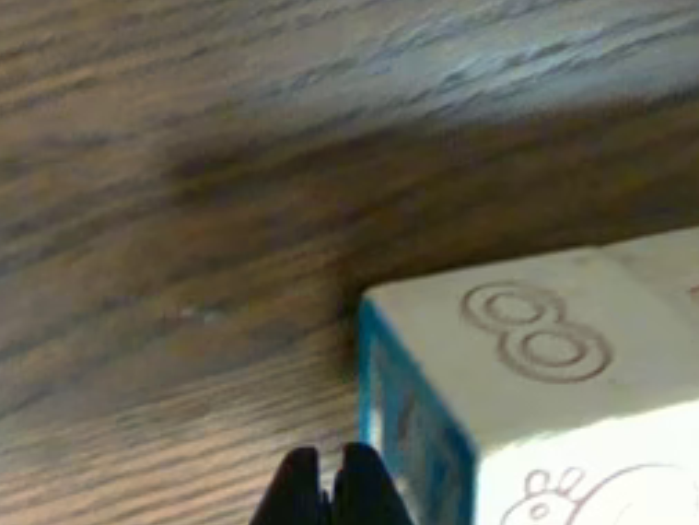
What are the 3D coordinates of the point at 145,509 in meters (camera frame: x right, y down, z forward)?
(-0.024, 0.029, 0.110)

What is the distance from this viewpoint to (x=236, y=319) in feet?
0.33

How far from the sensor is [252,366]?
0.10m

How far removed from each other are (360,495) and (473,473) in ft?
0.04

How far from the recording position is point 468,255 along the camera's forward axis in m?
0.11

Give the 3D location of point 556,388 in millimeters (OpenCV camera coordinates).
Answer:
(20, 12, 90)

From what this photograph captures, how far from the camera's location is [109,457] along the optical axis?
105mm

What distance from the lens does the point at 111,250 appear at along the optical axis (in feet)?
0.30

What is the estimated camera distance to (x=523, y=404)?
89 mm

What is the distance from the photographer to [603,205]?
0.365ft

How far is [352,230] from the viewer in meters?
0.10

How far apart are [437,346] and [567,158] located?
0.03m

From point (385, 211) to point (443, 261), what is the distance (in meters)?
0.01

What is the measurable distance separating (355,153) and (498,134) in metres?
0.02

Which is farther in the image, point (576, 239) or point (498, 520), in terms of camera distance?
point (576, 239)

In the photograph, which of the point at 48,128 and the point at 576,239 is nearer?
the point at 48,128

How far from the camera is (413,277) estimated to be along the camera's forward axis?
10.7 centimetres

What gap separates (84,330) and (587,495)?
2.13 inches

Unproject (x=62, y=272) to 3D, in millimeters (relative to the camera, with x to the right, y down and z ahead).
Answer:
(-30, 1, 92)
